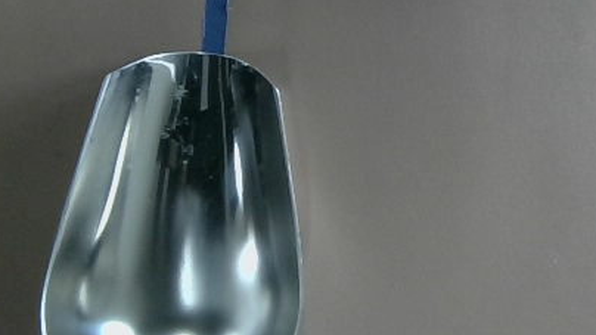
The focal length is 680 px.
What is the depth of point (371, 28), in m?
0.304
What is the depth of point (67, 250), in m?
0.266
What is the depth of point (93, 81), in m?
0.296
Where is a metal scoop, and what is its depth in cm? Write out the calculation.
Position in the image: (176, 253)
Endpoints: (53, 248), (300, 248)
Apparent size = 300 - 53 = 247 px
Real size ≈ 9.6 cm
Distance = focal length * real size / apparent size = 680 * 9.6 / 247 = 26.4 cm
